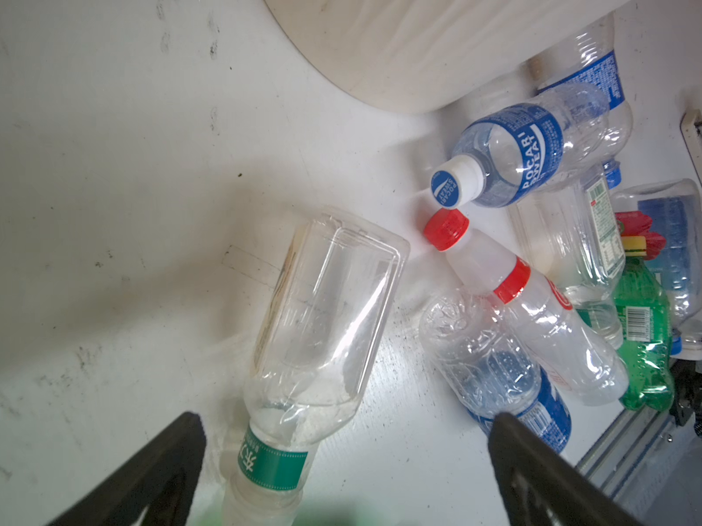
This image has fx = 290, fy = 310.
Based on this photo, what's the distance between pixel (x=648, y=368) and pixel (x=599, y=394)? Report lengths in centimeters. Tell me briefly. They're about 9.8 cm apart.
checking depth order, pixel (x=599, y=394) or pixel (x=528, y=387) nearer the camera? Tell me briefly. That would be pixel (x=528, y=387).
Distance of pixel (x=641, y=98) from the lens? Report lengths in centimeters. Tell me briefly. 38.0 cm or so.
